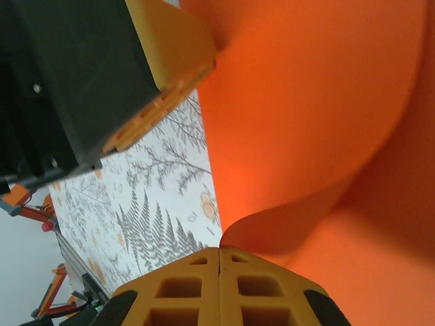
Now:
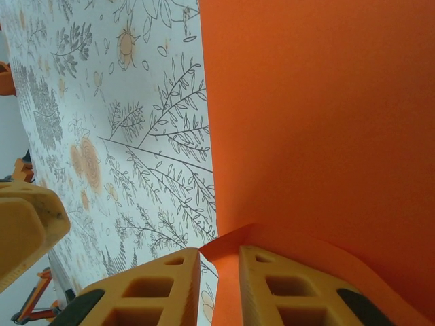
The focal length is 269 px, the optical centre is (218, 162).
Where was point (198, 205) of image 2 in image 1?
[191, 120]
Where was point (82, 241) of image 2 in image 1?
[96, 213]
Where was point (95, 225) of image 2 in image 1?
[108, 188]
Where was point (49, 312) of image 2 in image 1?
[68, 307]
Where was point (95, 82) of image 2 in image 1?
hidden
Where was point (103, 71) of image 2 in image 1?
hidden
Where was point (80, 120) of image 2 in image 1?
hidden
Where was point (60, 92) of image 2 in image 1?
hidden
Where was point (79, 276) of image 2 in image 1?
[95, 252]
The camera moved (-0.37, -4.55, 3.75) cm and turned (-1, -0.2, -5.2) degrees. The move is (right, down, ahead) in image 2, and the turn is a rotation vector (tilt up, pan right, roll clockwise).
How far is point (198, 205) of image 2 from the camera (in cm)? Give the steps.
In image 1: (191, 120)
Lens distortion: small
Without the rotation = (191, 120) rotated by (1, 0.2, 5.2) degrees = (196, 113)
Parallax in y = 113 - 205 = -92 px
Pixels from centre = 113 - 162 = -49 px
Depth = (focal length * move down - pixels from centre * move ahead) / parallax = (269 * (-4.55) - (-49) * 3.75) / (-92) = (-1223.95 - (-183.75)) / (-92) = -1040.2 / (-92) = 11.3 cm
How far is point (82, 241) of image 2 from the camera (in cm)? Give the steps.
In image 1: (96, 213)
Lens distortion: small
Without the rotation = (96, 213) rotated by (1, 0.2, 5.2) degrees = (94, 197)
Parallax in y = 197 - 241 = -44 px
Pixels from centre = 197 - 162 = 35 px
Depth = (focal length * move down - pixels from centre * move ahead) / parallax = (269 * (-4.55) - 35 * 3.75) / (-44) = (-1223.95 - 131.25) / (-44) = -1355.2 / (-44) = 30.8 cm
